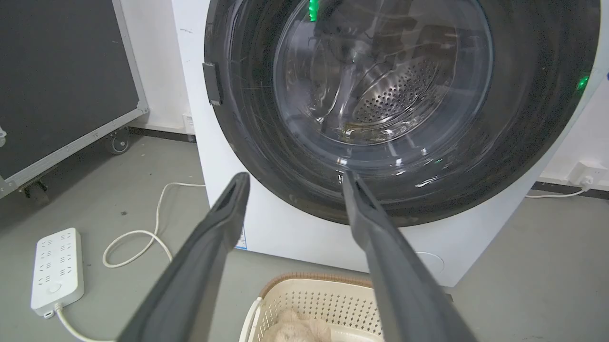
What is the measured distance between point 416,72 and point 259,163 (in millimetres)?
293

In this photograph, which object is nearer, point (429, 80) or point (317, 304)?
point (429, 80)

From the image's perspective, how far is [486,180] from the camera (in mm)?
335

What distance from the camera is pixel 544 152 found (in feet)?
0.964

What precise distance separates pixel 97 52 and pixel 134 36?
165mm

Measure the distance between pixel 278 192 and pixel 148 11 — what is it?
94.4cm

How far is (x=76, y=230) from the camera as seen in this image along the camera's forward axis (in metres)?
0.663

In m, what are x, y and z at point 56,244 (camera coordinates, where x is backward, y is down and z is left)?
(-0.613, 0.219, 0.682)

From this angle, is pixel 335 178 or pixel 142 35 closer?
pixel 335 178

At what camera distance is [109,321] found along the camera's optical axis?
1.598 feet

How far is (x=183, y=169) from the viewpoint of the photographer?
3.158 ft

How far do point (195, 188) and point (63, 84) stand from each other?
0.552m

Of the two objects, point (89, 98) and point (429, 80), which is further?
point (89, 98)

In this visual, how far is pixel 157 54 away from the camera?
94.5cm

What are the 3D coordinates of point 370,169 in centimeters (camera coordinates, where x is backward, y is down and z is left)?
(-42.2, 0.7, -12.4)

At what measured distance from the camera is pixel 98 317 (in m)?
0.493

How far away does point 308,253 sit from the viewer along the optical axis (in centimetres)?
57.6

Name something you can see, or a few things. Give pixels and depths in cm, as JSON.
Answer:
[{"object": "plush toy", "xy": [297, 330], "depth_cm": 40.3}, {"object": "basket", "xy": [309, 303], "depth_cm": 46.9}, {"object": "washing machine door", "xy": [533, 118], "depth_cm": 28.4}]
